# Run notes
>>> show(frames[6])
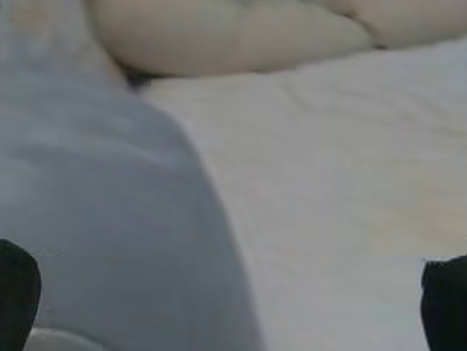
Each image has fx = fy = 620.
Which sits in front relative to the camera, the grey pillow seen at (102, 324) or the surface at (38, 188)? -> grey pillow seen at (102, 324)
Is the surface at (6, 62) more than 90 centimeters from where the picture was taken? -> no
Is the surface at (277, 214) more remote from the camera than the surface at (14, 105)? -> yes
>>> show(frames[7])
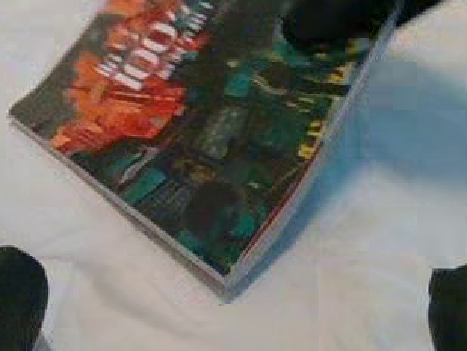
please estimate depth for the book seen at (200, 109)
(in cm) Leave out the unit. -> 33.5
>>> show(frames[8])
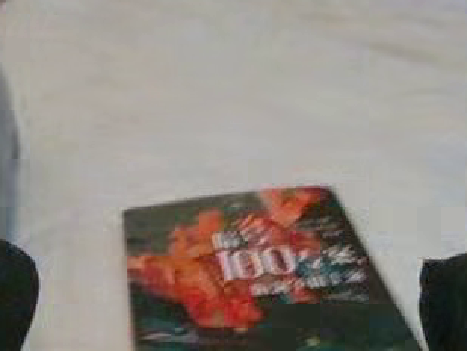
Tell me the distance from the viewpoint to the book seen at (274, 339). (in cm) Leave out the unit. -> 31.8
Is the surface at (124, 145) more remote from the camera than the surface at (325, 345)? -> yes
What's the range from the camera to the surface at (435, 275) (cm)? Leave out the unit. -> 10.1
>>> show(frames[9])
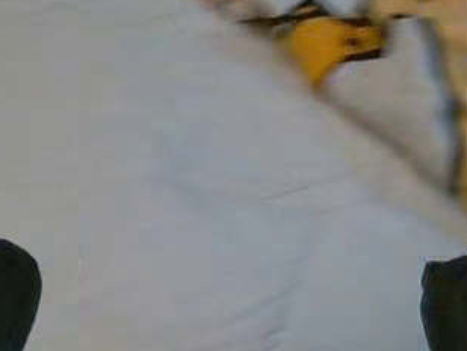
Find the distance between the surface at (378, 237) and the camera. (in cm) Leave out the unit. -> 33.6
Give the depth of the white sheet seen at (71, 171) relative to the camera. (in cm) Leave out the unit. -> 39.4
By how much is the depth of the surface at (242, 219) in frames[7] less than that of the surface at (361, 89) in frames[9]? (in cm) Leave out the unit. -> 10.1
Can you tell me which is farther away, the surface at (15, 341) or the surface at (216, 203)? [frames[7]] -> surface at (216, 203)
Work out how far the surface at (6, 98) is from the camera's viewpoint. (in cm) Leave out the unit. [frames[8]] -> 43.3
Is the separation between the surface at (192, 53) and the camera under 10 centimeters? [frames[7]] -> no
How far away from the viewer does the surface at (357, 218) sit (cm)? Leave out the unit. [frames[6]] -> 63.8
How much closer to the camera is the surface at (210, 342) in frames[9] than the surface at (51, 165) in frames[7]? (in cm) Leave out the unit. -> 7.7
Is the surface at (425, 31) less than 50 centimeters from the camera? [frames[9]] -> yes
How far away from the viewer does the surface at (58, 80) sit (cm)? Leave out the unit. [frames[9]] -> 48.2
